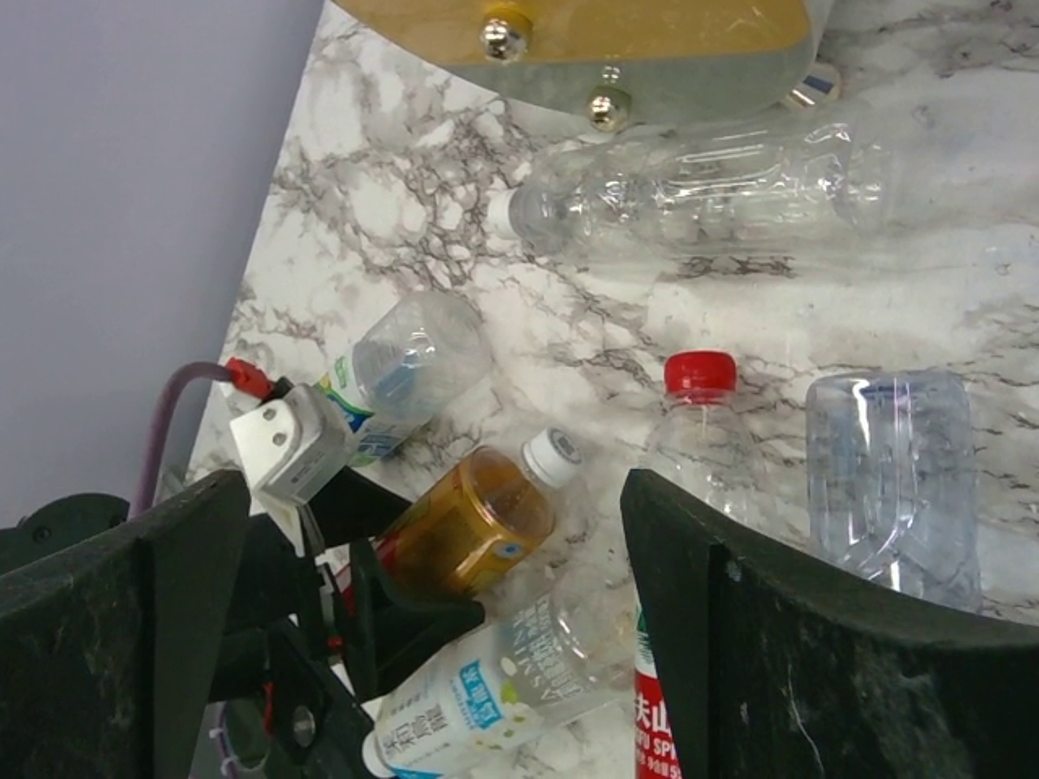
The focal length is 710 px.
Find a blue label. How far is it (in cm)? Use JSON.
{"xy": [484, 713], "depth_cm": 35.7}
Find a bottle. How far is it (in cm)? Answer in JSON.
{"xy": [890, 429], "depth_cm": 26.4}
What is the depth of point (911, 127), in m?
0.306
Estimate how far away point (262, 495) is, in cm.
30.8
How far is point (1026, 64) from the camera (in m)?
0.280
